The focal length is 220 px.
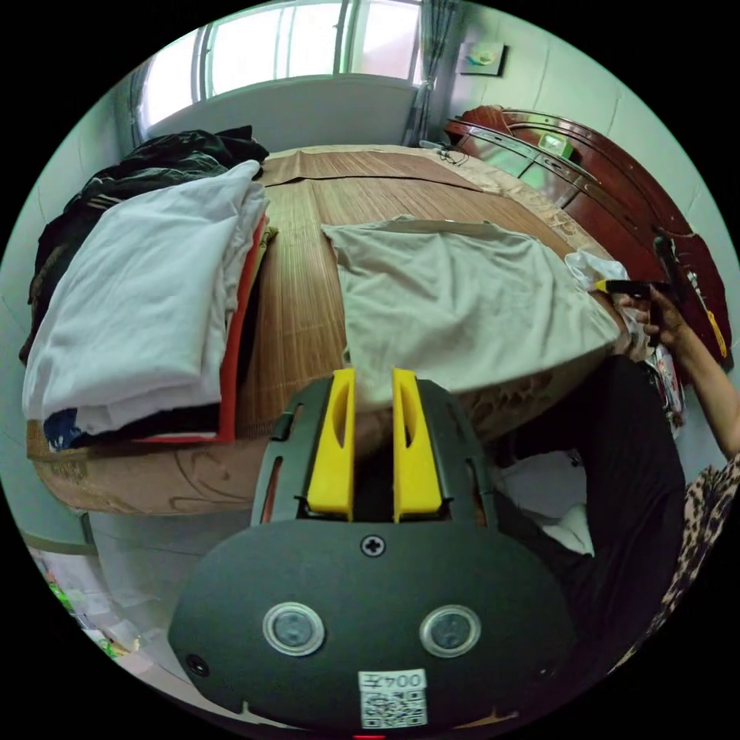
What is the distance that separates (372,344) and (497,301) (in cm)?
24.4

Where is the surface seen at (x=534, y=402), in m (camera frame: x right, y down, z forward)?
(0.285, 0.047, 0.323)

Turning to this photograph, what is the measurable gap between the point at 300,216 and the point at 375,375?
462 mm

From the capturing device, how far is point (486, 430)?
0.315 metres

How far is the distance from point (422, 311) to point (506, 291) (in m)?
0.204

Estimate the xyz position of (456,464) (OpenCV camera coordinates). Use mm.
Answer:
(30, 32, 72)

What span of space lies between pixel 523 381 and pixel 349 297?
28.8 cm

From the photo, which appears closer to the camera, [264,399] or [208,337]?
[208,337]

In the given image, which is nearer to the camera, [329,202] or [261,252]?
[261,252]

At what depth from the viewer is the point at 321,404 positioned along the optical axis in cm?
9.5

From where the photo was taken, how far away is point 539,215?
69.3 cm

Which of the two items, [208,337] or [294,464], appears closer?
[294,464]

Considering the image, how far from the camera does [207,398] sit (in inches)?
4.69

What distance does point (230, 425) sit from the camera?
0.569 ft

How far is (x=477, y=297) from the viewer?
322 mm

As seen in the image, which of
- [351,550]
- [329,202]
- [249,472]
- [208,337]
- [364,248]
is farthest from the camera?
[329,202]

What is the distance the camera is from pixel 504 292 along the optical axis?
341mm

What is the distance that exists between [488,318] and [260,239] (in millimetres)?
404

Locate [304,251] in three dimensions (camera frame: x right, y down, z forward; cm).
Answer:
(-13.3, -23.3, 35.5)

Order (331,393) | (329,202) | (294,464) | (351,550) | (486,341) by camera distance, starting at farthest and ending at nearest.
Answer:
(329,202), (486,341), (331,393), (294,464), (351,550)

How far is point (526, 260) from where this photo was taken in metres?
0.413

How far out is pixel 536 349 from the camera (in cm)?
28.9

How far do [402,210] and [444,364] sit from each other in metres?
0.484
